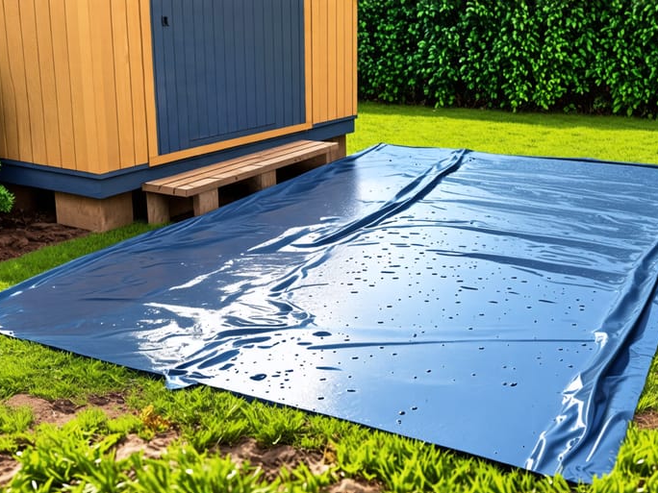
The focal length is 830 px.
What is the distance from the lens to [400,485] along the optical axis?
2426mm

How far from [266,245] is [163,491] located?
2.67 meters

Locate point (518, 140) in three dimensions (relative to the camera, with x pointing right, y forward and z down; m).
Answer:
(1.89, 8.35, -1.06)

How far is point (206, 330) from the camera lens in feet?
11.9

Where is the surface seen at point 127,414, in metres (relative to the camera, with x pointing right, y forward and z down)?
(-0.71, 2.94, 0.59)

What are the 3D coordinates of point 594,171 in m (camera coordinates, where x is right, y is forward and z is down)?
(2.15, 6.77, -0.61)

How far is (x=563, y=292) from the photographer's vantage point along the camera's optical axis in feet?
13.4

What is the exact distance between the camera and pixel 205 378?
3.17m

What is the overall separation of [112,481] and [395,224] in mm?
3234

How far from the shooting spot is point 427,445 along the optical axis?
2.69 metres

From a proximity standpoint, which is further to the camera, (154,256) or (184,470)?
(154,256)

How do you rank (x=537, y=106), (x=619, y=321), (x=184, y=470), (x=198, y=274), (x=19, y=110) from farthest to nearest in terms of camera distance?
(x=537, y=106) > (x=19, y=110) > (x=198, y=274) > (x=619, y=321) > (x=184, y=470)

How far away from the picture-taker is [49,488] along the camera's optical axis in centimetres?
243

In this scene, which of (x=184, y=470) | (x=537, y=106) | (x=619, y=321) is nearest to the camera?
(x=184, y=470)

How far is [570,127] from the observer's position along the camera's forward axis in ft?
29.8

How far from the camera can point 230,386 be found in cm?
310

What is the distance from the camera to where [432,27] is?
10.4 metres

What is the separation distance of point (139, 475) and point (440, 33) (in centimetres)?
883

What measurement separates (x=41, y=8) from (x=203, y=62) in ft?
4.09

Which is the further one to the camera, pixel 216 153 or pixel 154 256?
pixel 216 153

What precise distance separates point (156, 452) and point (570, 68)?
8.27 meters

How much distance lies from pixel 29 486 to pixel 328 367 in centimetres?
122

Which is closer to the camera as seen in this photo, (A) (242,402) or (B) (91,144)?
(A) (242,402)
